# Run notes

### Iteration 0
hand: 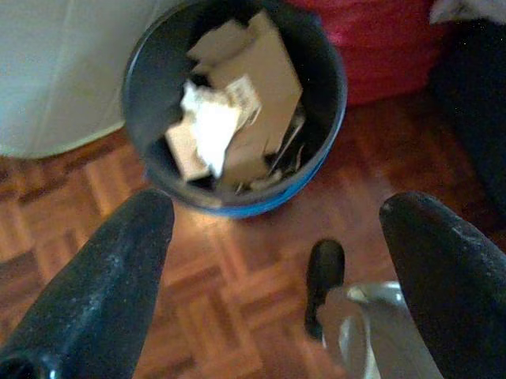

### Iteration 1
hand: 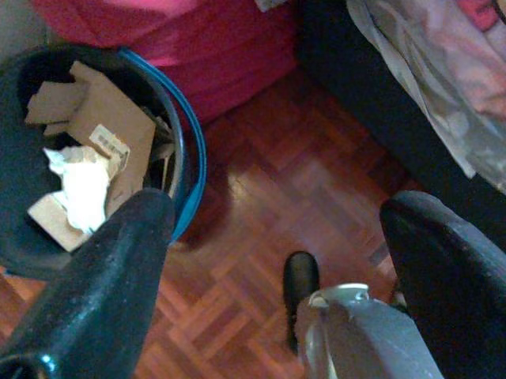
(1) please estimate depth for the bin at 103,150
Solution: The depth is 20.0 inches.
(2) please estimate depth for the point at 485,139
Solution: Somewhere near 14.6 inches.
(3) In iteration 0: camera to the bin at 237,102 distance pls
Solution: Its depth is about 20.8 inches.
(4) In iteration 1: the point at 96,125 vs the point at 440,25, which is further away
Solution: The point at 96,125 sits farther back.
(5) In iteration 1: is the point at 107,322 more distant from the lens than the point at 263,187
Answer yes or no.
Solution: no
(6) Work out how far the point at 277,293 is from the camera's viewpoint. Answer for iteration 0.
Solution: It's 25.6 inches away.
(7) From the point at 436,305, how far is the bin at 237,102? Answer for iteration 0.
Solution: Just about 19.3 inches.
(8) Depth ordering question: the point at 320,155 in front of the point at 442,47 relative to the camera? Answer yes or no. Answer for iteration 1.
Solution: no
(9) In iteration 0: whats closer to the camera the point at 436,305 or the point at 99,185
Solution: Looks like the point at 436,305.
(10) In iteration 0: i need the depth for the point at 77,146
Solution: 27.1 inches.
